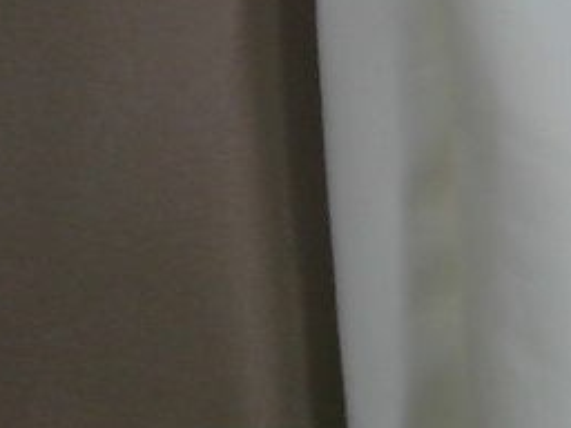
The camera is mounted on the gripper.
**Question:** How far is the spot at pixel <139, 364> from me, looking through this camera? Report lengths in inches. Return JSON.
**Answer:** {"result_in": 7.4}

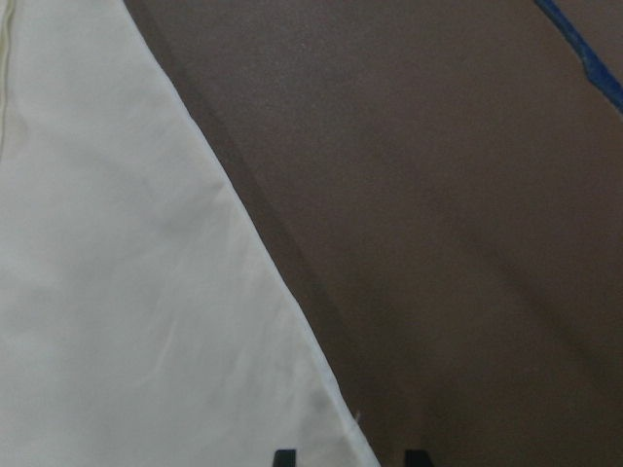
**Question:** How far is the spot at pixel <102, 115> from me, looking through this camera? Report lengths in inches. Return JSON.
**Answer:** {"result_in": 7.8}

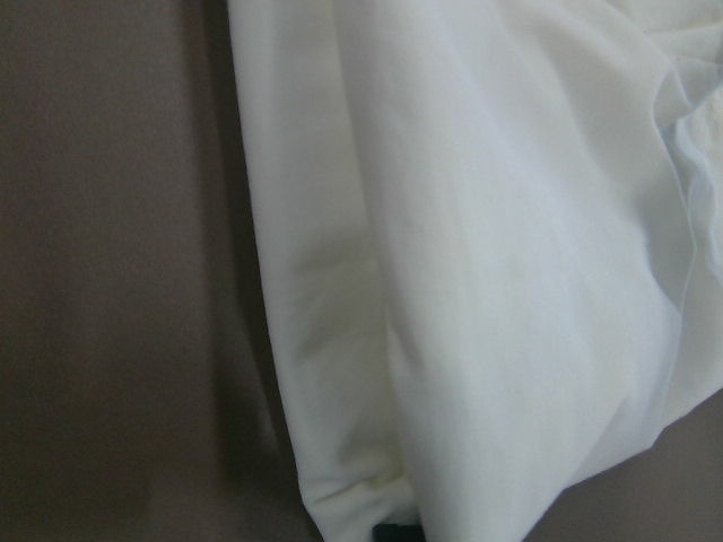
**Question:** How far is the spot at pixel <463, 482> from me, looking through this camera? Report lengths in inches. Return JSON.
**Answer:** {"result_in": 7.4}

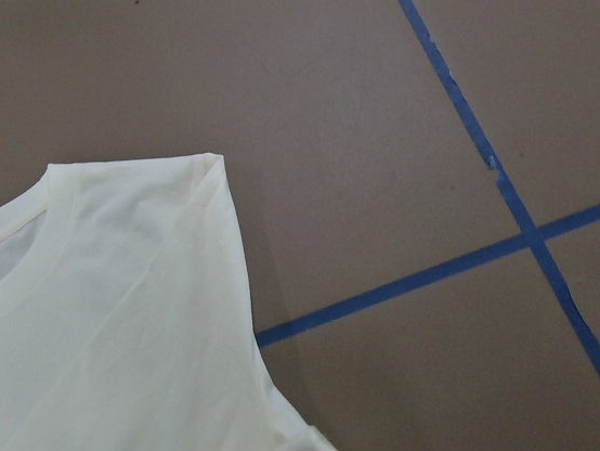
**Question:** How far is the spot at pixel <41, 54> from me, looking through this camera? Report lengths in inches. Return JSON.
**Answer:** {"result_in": 17.6}

